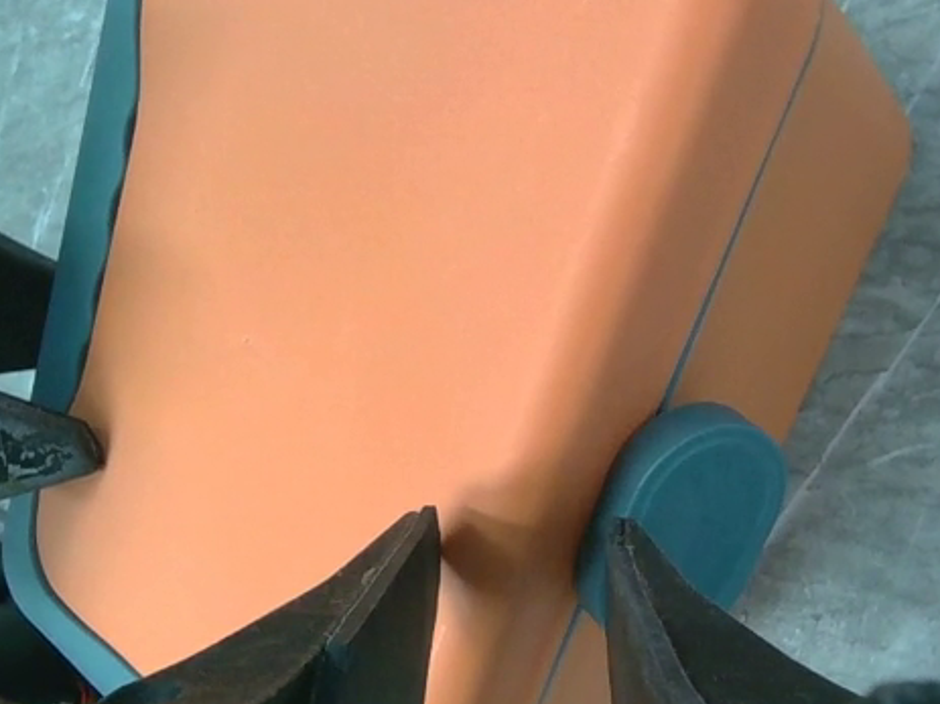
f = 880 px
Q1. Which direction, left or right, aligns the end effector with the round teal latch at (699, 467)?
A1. Right.

